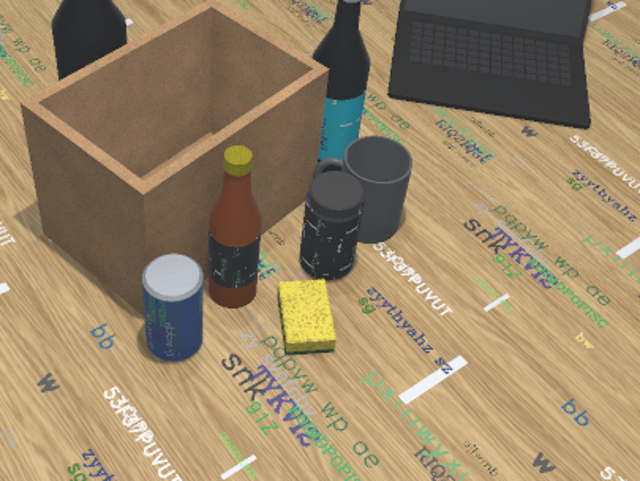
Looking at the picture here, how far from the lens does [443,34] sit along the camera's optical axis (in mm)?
1548

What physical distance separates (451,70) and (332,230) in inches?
19.39

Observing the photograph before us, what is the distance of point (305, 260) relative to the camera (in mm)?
1179

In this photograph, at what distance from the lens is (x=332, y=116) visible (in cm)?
122.0

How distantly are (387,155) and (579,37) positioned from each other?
535 mm

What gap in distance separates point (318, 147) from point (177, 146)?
8.43 inches

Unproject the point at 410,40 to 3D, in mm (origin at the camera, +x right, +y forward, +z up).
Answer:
(149, 1529, 330)

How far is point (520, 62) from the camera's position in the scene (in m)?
1.515

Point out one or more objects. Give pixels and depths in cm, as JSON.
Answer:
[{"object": "bottle", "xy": [343, 73], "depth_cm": 116.9}, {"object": "jar", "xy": [331, 225], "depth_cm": 111.0}, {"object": "can", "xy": [173, 306], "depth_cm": 101.1}, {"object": "sponge", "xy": [305, 317], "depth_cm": 111.9}]

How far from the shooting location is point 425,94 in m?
1.440

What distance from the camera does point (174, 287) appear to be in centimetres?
101.2

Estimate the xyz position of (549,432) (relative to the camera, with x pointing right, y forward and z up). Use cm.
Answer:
(26.1, 107.9, -21.8)

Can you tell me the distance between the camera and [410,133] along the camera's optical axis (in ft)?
4.574

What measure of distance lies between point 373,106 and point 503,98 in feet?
0.675

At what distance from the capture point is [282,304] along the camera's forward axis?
1130 millimetres
